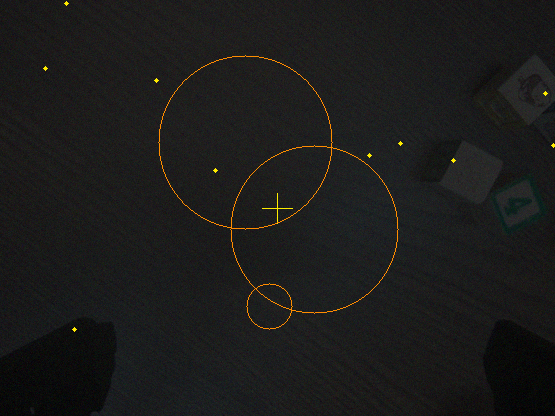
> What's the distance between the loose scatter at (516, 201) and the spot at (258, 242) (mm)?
Around 164 mm.
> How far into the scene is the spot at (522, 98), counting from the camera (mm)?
Around 220 mm.
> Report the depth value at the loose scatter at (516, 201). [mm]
Around 225 mm.
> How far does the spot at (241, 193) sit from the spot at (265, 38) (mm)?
Around 101 mm.
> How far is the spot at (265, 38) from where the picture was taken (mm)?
Around 241 mm.
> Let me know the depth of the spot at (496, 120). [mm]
Around 243 mm.
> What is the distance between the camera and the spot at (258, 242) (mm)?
Around 254 mm.
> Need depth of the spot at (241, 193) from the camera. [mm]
Around 250 mm.
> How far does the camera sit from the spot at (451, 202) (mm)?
Around 256 mm.
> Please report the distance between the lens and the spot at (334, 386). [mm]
Around 268 mm.
